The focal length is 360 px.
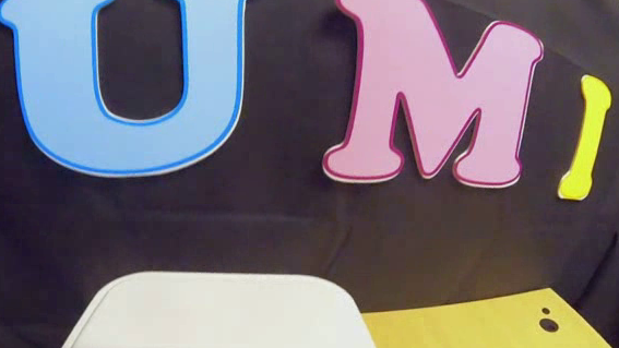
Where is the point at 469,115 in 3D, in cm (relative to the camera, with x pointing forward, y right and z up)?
(47.5, 24.0, 10.4)

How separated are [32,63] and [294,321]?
0.434 meters

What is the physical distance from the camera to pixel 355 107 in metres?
0.444

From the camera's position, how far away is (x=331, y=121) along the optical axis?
447 mm

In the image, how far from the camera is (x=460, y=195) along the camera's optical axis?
0.537 meters

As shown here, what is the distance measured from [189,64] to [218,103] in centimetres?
6.4

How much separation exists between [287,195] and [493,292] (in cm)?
56.6

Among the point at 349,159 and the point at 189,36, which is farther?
the point at 349,159

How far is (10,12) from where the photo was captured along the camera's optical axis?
0.886 ft

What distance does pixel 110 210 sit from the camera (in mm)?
420

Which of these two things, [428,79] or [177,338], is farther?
[428,79]

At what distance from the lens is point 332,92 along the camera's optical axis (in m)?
0.431

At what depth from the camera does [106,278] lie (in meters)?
0.465

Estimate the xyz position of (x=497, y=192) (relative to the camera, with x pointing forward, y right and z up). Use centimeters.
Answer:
(55.1, 33.2, -2.3)

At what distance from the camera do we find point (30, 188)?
370mm

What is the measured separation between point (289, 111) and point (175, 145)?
0.490ft

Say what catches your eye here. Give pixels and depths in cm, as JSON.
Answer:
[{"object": "garbage bin", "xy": [210, 344], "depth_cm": 20.4}]

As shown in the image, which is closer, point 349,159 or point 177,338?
point 177,338
